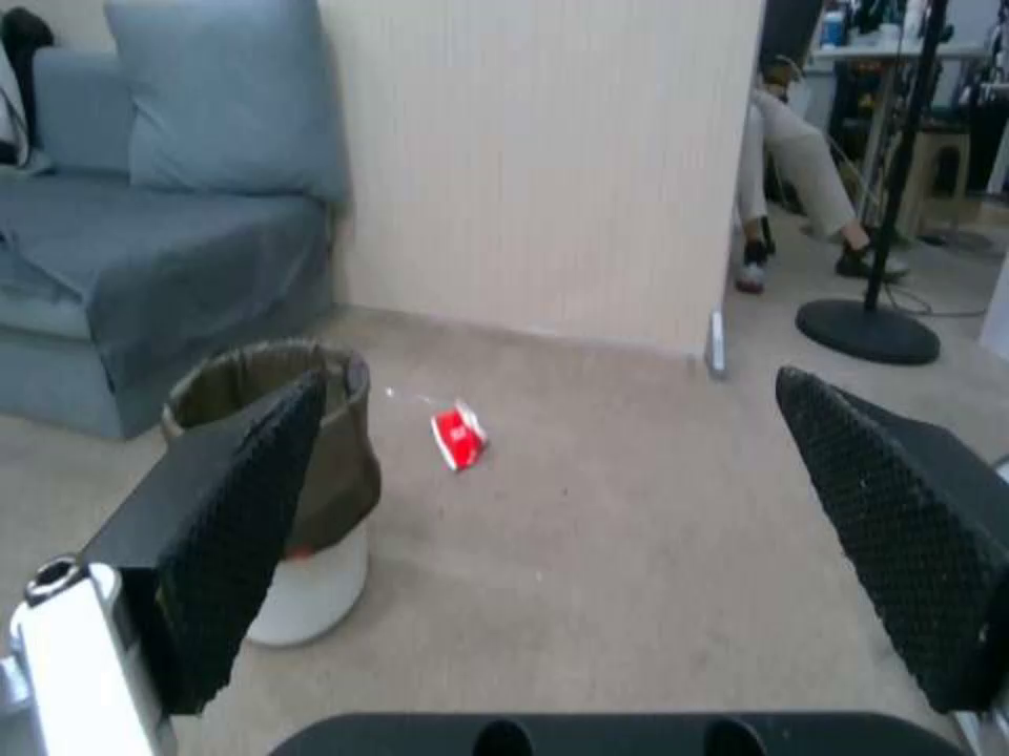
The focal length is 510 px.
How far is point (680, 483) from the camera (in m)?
1.022
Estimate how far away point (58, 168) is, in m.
1.651
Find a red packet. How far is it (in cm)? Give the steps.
Position in the image: (458, 434)
Endpoints: (445, 410), (474, 465)
Apparent size = √((474 - 445)² + (465 - 410)²) = 62 px
Real size ≈ 13.9 cm
Distance = focal length × real size / apparent size = 510 × 13.9 / 62 = 114.3 cm
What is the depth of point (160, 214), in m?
1.231
